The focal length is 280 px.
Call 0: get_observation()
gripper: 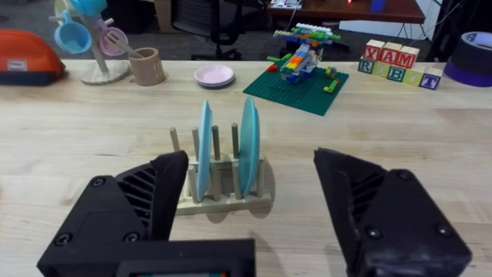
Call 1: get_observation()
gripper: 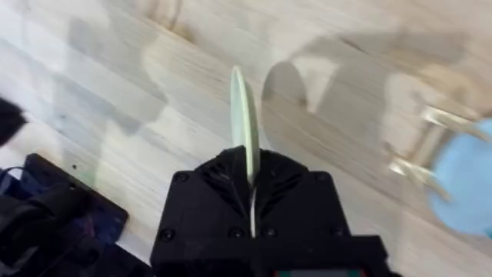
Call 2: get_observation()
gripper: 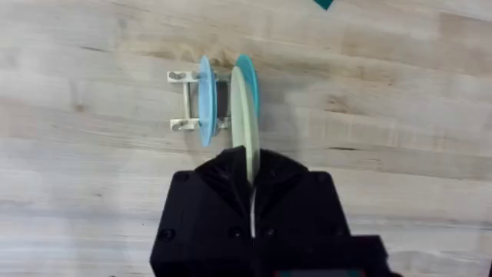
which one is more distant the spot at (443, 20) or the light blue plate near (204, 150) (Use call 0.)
The spot at (443, 20).
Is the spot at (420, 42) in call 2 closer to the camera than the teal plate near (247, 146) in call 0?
No.
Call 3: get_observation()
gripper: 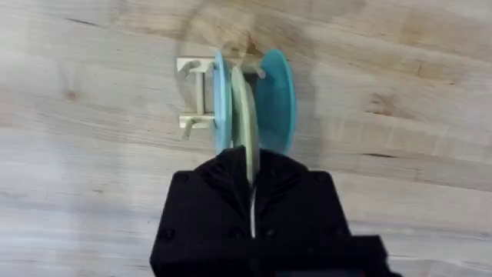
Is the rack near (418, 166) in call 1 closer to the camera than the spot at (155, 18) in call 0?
Yes.
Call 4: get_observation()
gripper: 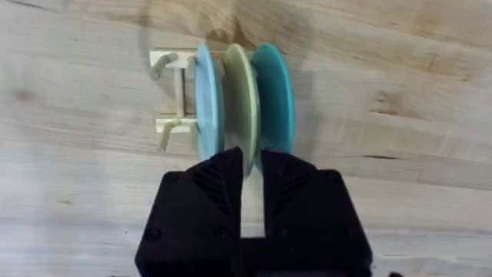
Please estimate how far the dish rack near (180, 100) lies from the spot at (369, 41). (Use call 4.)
Approx. 20.7 centimetres.
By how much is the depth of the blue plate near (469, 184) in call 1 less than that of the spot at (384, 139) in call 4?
8.1 centimetres.
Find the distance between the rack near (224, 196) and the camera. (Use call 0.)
Approx. 33.7 centimetres.
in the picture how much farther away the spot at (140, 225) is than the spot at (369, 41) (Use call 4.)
Approx. 6.2 centimetres.
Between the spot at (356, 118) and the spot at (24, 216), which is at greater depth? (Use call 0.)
The spot at (356, 118).
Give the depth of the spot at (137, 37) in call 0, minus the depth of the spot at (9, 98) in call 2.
267.6 centimetres.
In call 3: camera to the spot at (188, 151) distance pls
Approx. 37.0 centimetres.
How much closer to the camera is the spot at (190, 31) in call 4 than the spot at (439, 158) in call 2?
22.7 centimetres.
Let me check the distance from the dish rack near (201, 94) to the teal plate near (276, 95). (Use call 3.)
Approx. 10.6 centimetres.
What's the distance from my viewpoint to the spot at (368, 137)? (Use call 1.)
Approx. 34.4 centimetres.
